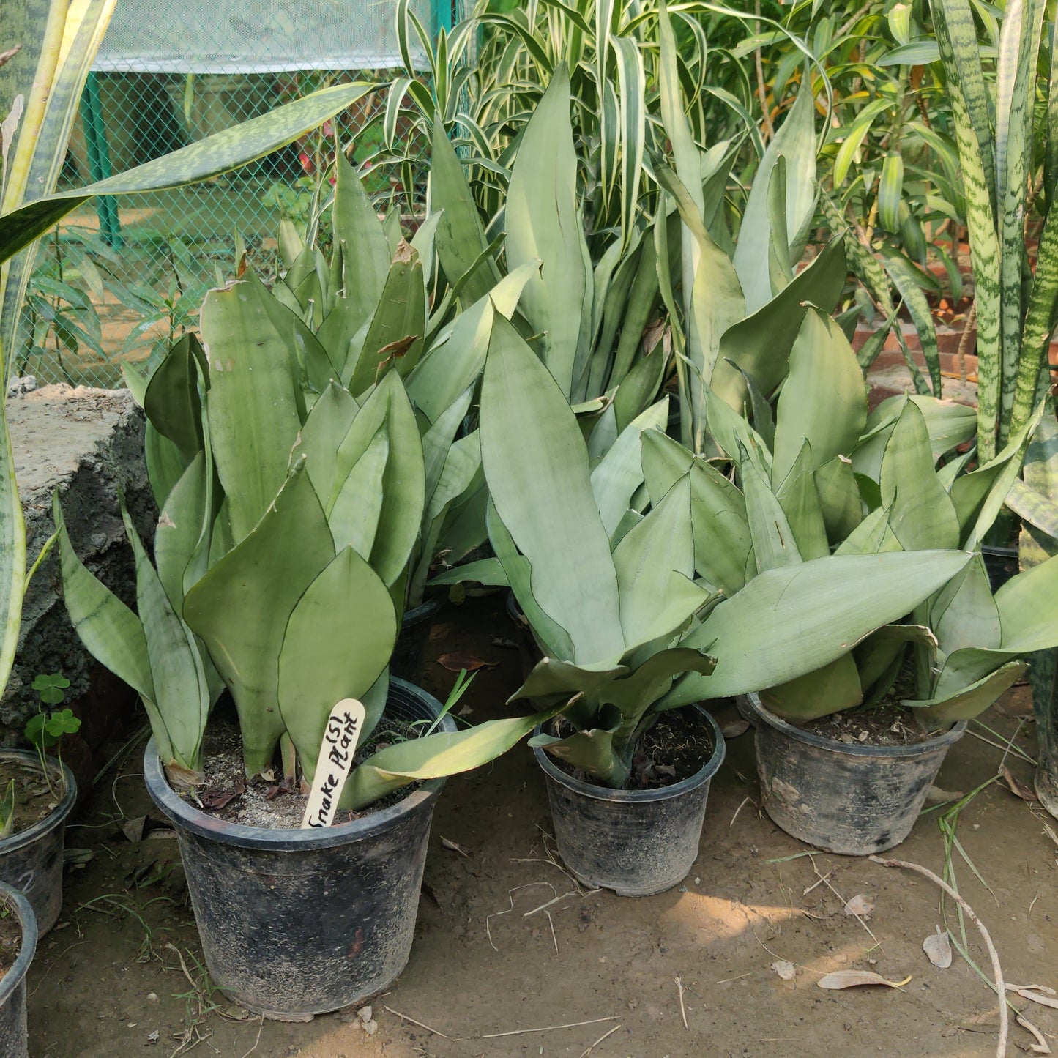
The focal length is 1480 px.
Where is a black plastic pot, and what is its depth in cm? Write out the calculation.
Location: (306, 892)
Edge pixels: (207, 962), (442, 784)
Span in the image = √((442 − 207)² + (962 − 784)²) = 295 px
Real span ≈ 24.9 cm
Depth = focal length × real span / span in the image = 1480 × 24.9 / 295 = 124.9 cm
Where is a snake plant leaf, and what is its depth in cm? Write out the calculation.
Location: (547, 470)
Edge pixels: (493, 318), (598, 657)
Span in the image = √((598 − 493)² + (657 − 318)²) = 355 px
Real span ≈ 31.3 cm
Depth = focal length × real span / span in the image = 1480 × 31.3 / 355 = 130.5 cm
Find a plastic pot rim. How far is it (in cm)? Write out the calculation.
Location: (287, 835)
Edge pixels: (170, 818), (444, 784)
Span in the image = √((444 − 170)² + (818 − 784)²) = 276 px
Real span ≈ 22.2 cm
Depth = focal length × real span / span in the image = 1480 × 22.2 / 276 = 119.0 cm
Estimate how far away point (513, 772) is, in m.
1.639
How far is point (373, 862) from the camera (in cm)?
123.6
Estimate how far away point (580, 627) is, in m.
1.308
